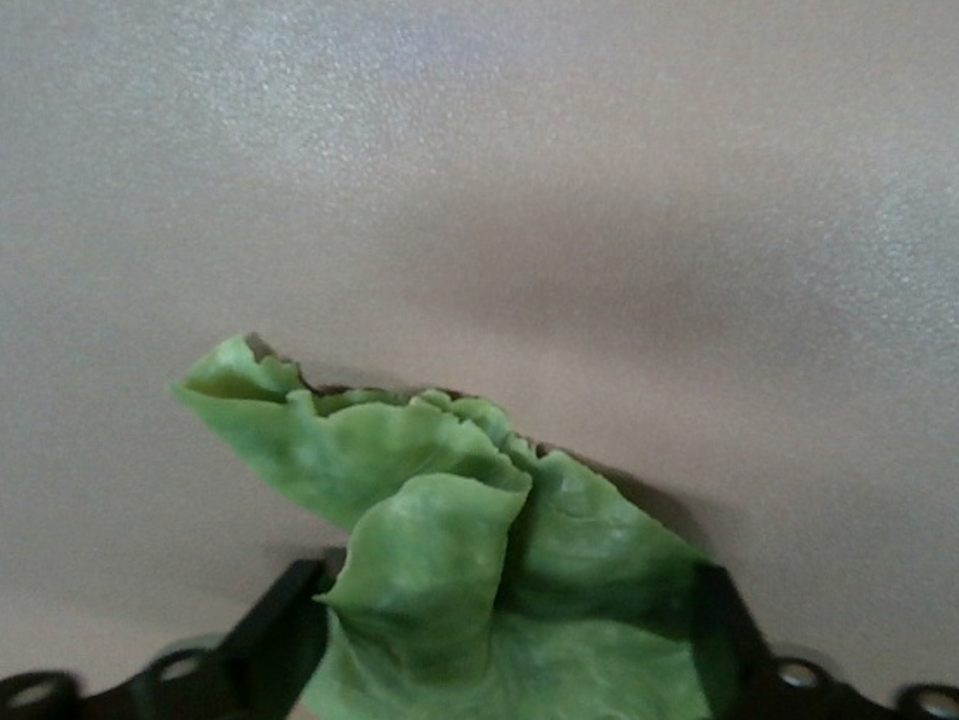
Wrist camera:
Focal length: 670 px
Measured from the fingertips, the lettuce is 2 cm away.
